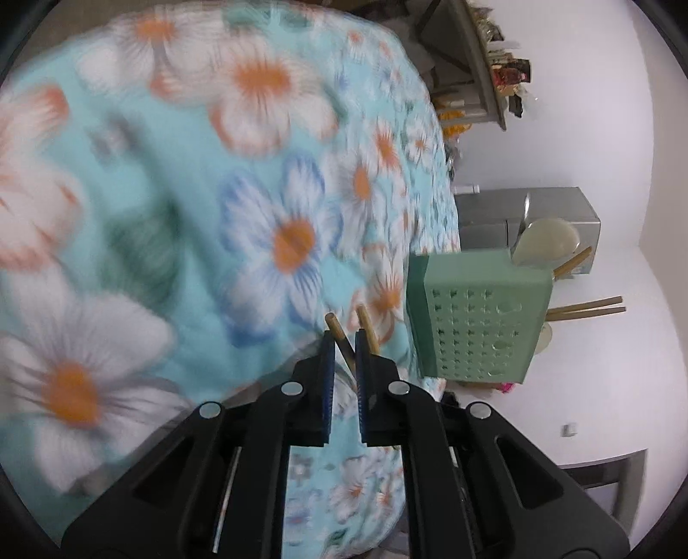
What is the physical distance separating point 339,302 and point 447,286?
0.438ft

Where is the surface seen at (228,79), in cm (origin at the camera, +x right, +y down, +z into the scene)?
(-4.2, -6.9, 6.8)

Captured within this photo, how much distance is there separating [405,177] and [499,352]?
0.21m

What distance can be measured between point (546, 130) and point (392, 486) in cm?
262.6

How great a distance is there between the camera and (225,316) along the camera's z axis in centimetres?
7.2

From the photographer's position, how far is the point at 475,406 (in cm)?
6.3

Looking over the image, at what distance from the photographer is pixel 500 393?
151.0 centimetres

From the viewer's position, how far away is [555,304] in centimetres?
178.4

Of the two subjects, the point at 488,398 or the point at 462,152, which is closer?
the point at 488,398

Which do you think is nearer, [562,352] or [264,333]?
[264,333]

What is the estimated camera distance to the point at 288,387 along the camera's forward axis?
0.08 meters

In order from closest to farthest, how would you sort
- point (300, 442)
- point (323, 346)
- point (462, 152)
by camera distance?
point (300, 442) < point (323, 346) < point (462, 152)

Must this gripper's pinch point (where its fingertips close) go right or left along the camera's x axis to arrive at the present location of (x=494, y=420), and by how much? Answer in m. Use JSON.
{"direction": "right", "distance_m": 0.041}

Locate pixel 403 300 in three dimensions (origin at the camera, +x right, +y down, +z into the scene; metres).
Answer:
(0.042, 0.019, 0.188)

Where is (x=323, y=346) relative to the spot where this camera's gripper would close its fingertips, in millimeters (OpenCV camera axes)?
(-9, -4, -22)

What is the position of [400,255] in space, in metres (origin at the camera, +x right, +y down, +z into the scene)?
(0.037, -0.013, 0.175)

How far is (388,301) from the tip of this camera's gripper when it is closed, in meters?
0.05

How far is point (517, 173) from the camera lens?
1.95m

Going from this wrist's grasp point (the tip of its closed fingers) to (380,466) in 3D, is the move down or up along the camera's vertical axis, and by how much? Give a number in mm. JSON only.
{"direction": "down", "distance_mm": 143}

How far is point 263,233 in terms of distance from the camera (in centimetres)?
8.3

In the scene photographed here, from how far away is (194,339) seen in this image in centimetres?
6.3

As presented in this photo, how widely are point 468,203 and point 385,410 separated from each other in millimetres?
2418

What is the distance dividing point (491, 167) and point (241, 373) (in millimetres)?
2599

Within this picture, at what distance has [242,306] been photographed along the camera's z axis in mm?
77

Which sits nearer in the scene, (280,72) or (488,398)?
(280,72)

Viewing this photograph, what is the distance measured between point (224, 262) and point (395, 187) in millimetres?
141

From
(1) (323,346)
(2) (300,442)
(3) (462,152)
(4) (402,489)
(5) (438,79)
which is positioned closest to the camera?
(2) (300,442)
